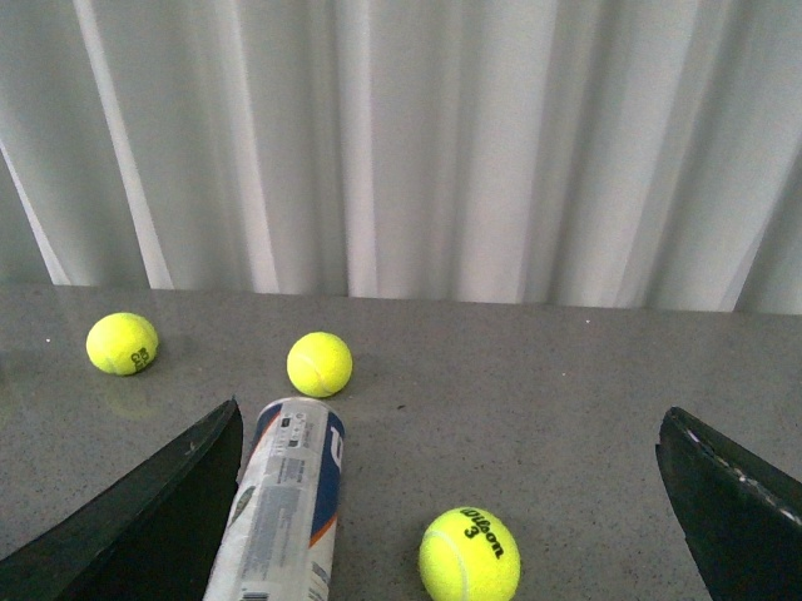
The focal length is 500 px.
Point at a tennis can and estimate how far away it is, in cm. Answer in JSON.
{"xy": [286, 511], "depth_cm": 30.9}
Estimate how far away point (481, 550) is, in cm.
31.1
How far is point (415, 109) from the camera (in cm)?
59.1
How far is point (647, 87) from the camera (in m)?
0.56
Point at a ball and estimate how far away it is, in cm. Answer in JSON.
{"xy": [470, 554], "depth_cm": 30.9}
